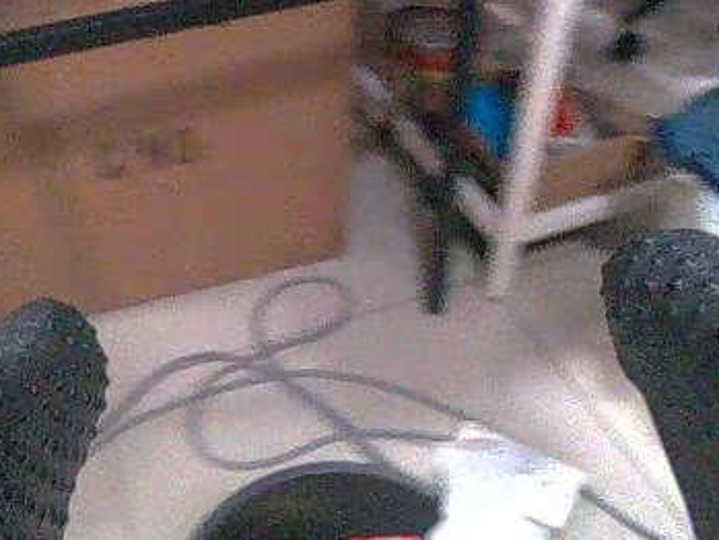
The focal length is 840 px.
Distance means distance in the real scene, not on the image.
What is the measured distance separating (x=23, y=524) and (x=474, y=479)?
58.3 centimetres

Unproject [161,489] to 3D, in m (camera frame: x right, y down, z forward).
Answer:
(-0.217, 0.241, 0.907)

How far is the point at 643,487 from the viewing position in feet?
3.12

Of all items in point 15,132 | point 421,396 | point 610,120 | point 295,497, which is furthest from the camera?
point 610,120

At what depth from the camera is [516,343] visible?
1087mm

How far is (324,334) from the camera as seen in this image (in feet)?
3.55

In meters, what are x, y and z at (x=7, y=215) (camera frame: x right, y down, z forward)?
(-0.405, -0.063, 0.932)

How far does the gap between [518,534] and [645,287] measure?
0.56 m

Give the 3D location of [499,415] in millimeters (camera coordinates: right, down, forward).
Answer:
(164, 171, 1005)

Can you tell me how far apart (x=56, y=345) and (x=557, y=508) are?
862 mm

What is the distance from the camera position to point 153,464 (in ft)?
3.04

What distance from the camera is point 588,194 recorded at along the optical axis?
1.16m

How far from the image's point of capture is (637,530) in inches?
35.92

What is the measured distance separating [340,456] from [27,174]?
18.65 inches

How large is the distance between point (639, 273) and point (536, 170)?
1029 millimetres

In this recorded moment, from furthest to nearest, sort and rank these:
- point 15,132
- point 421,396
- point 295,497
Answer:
1. point 421,396
2. point 15,132
3. point 295,497

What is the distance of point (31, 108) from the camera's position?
2.804 feet

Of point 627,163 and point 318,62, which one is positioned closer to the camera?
point 318,62

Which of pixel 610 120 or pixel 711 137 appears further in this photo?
pixel 610 120

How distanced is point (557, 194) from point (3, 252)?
0.71m

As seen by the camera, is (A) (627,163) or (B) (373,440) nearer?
(B) (373,440)

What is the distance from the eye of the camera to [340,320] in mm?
1103

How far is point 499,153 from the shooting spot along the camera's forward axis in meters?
1.11
